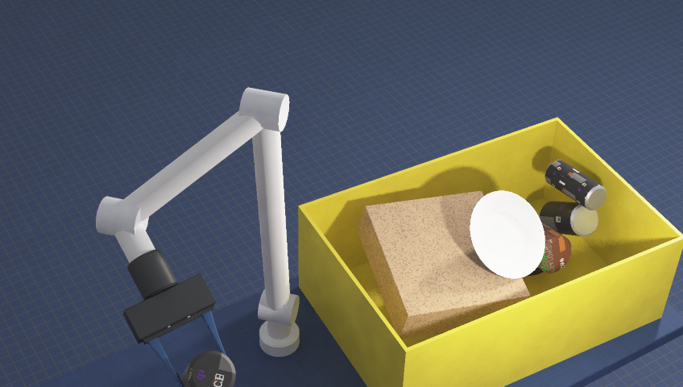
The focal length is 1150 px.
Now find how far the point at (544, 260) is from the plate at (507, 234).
~0.11 m
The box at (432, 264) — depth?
~2.12 m
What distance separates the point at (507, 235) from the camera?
~2.16 m
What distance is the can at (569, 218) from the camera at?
~2.26 m
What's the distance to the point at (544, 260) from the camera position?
~2.22 m
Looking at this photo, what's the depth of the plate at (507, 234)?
~2.16 m
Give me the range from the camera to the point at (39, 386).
~2.12 m
